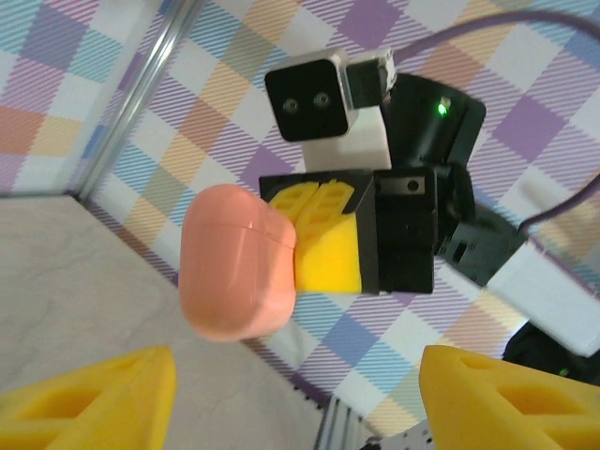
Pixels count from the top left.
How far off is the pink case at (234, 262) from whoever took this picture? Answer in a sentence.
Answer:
The distance between the lens and the pink case at (234, 262) is 4in.
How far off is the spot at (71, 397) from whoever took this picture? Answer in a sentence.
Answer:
The distance between the lens and the spot at (71, 397) is 3in.
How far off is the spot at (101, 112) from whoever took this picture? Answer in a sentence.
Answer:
The distance between the lens and the spot at (101, 112) is 31in.
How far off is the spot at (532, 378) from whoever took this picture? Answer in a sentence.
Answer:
The distance between the lens and the spot at (532, 378) is 3in.
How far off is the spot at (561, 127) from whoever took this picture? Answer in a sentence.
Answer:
The distance between the lens and the spot at (561, 127) is 25in.
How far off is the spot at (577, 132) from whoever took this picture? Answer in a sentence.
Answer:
The distance between the lens and the spot at (577, 132) is 25in.
